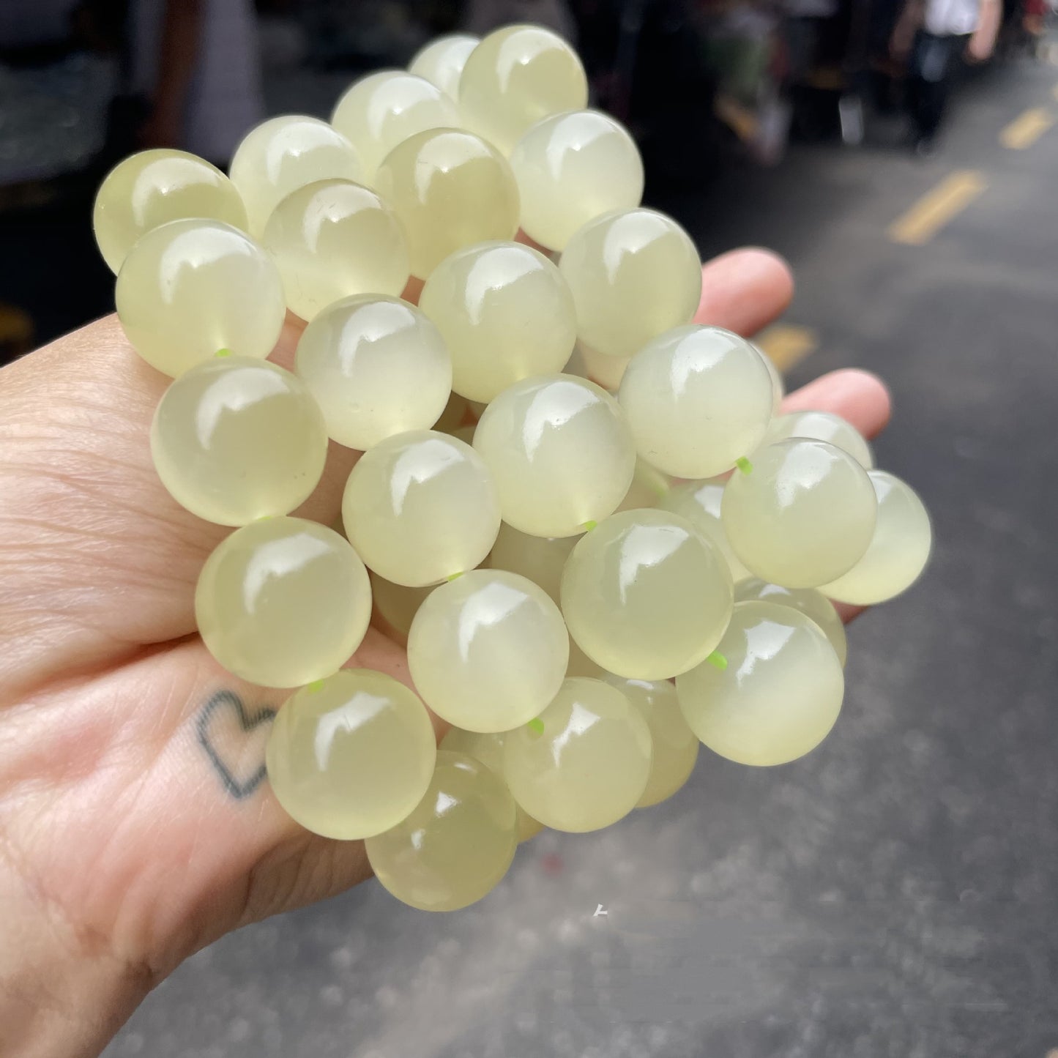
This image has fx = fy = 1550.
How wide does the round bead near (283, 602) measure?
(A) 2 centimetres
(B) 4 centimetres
(A) 2 centimetres
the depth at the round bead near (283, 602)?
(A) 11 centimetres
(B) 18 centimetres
(B) 18 centimetres
